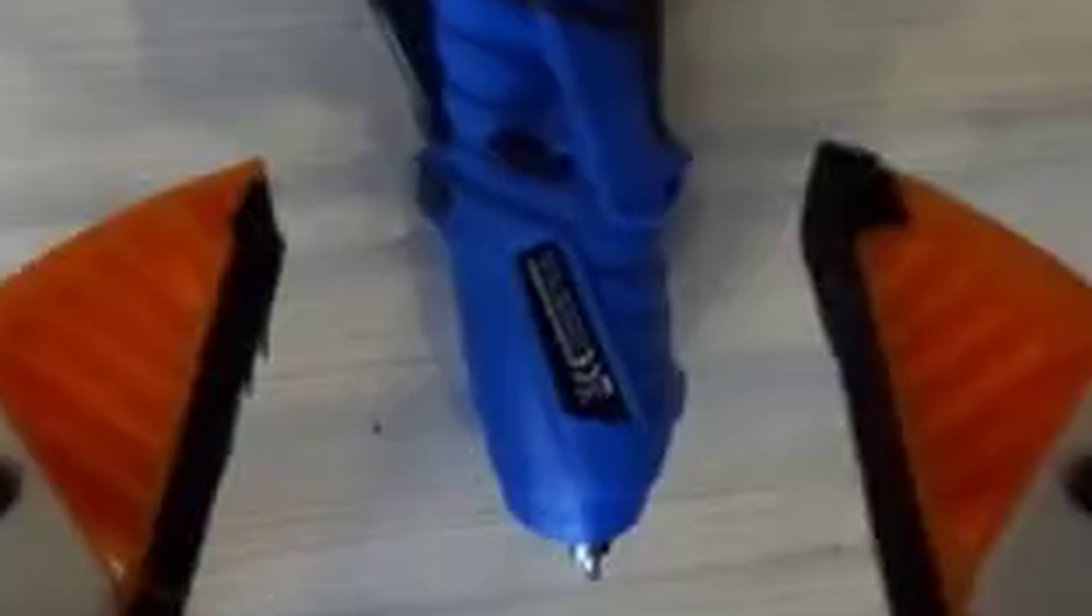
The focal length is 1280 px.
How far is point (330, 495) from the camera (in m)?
0.33
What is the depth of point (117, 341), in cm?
16.1
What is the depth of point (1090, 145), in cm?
31.9
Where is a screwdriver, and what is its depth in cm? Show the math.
Pixel: (526, 85)
Opposite edges: (417, 122), (660, 89)
Apparent size = √((660 - 417)² + (122 - 89)²) = 245 px
Physical size ≈ 4.8 cm
Depth = focal length × physical size / apparent size = 1280 × 4.8 / 245 = 25.1 cm
